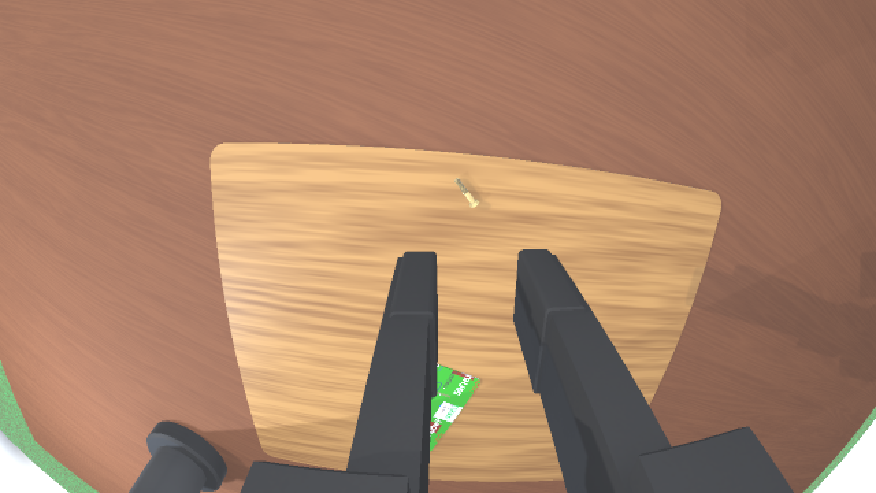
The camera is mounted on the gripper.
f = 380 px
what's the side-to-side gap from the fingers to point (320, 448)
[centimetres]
11.0 to the left
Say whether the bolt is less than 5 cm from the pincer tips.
no
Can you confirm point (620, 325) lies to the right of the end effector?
yes
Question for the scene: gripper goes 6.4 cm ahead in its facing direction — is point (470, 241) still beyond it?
yes
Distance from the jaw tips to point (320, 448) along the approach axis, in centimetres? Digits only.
9.0
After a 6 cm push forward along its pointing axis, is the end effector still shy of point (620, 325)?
yes
